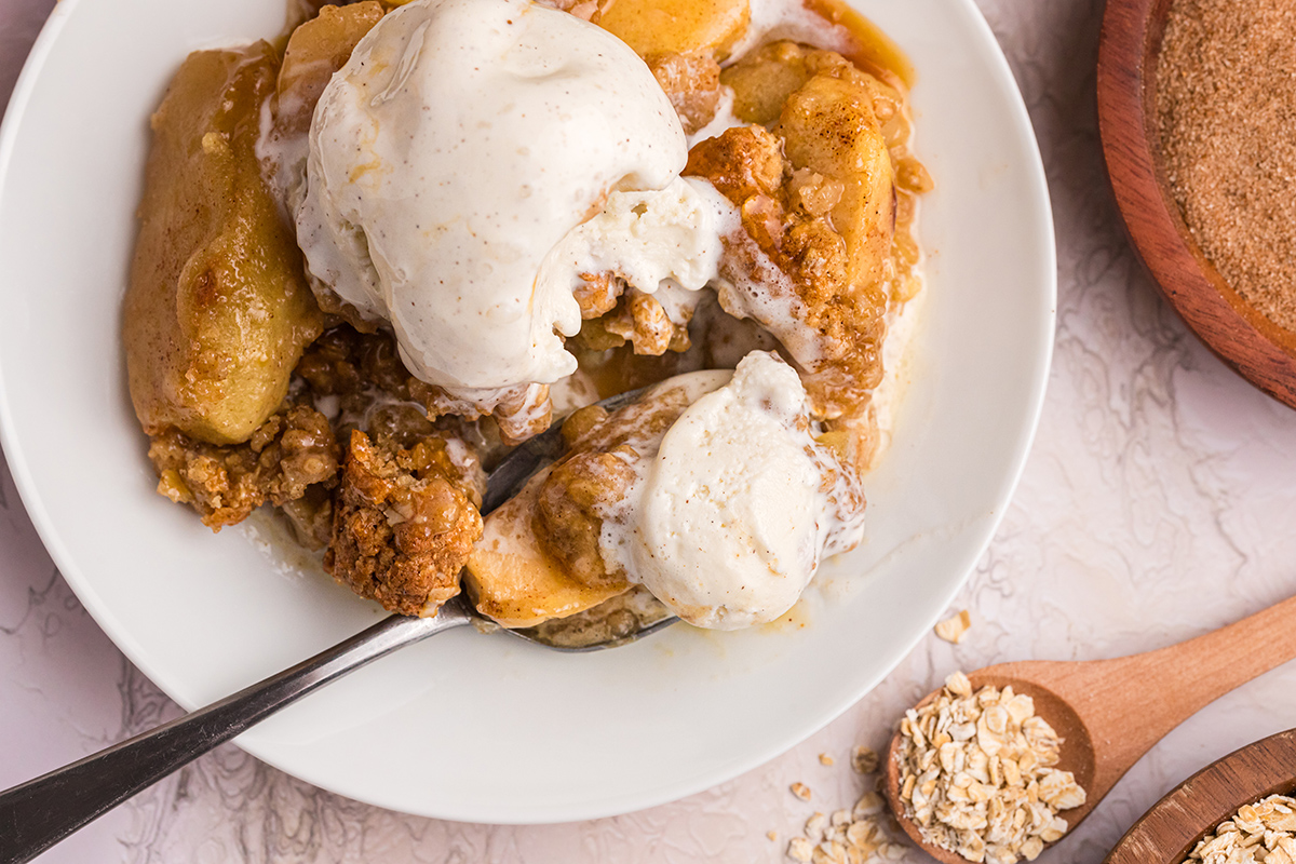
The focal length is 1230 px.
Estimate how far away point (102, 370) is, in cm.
22.3
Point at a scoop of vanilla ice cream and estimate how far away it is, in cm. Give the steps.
Pixel: (740, 501)
Edges: (701, 625), (782, 362)
Size in pixels = √((782 - 701)² + (625 - 362)²) = 275 px
Physical size ≈ 4.9 cm
Depth = focal length × physical size / size in pixels = 1230 × 4.9 / 275 = 21.9 cm
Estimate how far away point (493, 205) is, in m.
0.191
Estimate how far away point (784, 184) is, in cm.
22.3
